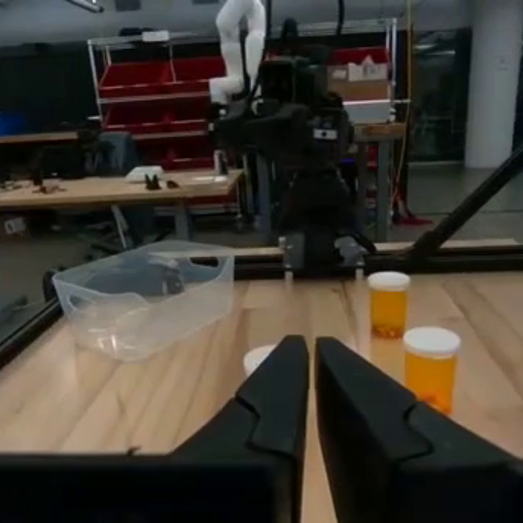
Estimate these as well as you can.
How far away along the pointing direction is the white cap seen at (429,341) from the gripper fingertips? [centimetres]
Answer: 26.7 cm
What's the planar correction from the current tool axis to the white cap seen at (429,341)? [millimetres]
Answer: Right by 118 mm, down by 132 mm
